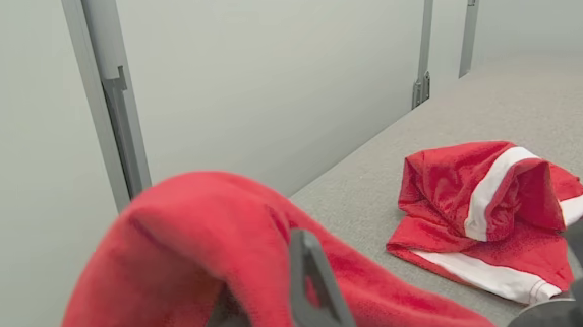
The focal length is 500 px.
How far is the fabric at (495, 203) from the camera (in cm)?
44.9
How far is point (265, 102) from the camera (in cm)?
96.1
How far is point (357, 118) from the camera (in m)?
1.284
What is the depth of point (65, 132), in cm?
64.6
